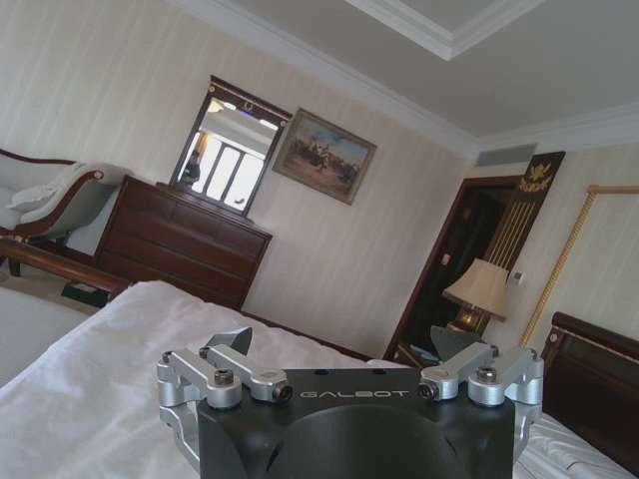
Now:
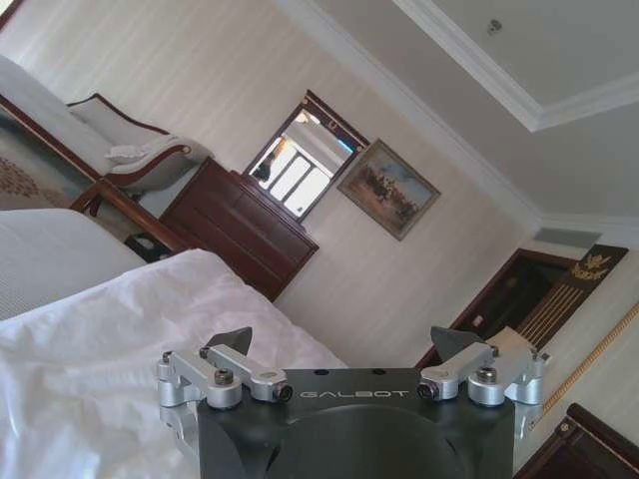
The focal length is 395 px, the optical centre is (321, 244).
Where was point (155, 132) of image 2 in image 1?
[58, 164]
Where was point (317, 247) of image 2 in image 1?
[270, 236]
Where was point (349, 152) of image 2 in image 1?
[274, 129]
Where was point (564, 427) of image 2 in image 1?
[553, 338]
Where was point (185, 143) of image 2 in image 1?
[94, 168]
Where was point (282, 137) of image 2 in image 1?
[200, 132]
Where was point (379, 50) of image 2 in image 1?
[273, 14]
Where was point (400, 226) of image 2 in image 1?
[347, 189]
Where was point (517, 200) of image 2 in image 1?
[451, 132]
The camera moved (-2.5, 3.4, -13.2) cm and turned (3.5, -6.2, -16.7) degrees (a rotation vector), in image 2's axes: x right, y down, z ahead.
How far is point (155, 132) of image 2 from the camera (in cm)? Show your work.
In image 1: (58, 164)
Lens distortion: small
Corrected for the turn = (58, 164) rotated by (-3.5, 6.2, 16.7) degrees = (146, 132)
Shift in x = 146 - 155 = -9 px, too small to triangulate
Estimated depth ≈ 347.3 cm
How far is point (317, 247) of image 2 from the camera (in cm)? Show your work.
In image 1: (270, 236)
Lens distortion: small
Corrected for the turn = (270, 236) rotated by (-3.5, 6.2, 16.7) degrees = (313, 252)
Shift in y = 252 - 247 = 5 px, too small to triangulate
Estimated depth ≈ 330.8 cm
